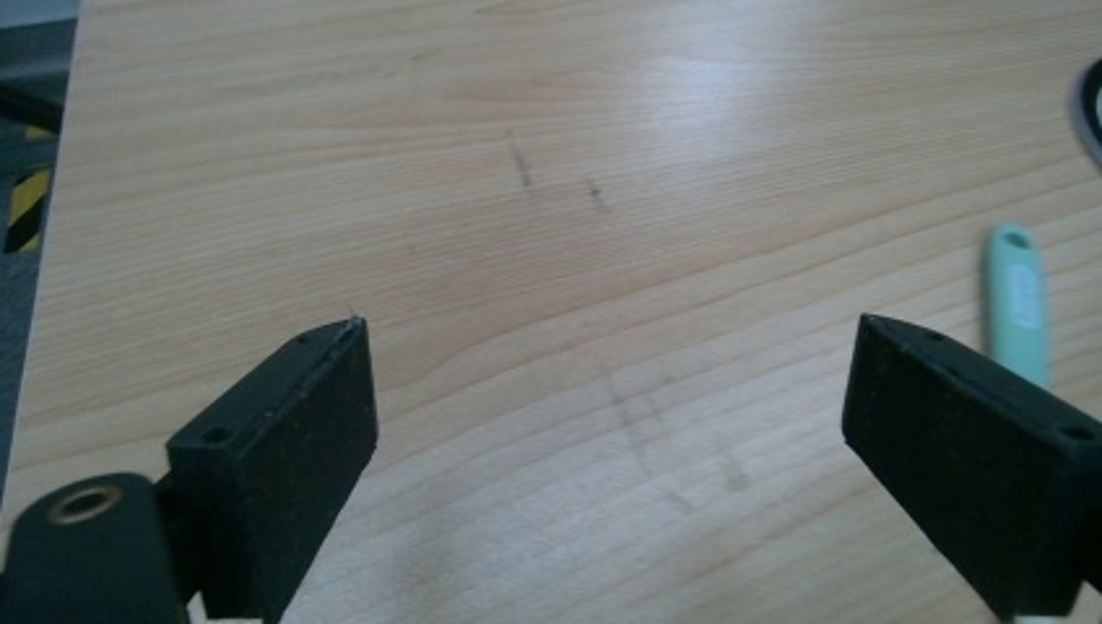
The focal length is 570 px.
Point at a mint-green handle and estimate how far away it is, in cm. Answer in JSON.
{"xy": [1014, 315], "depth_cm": 15.8}
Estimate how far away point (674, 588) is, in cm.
12.4
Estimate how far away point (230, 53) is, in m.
0.223
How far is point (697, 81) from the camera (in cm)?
22.3
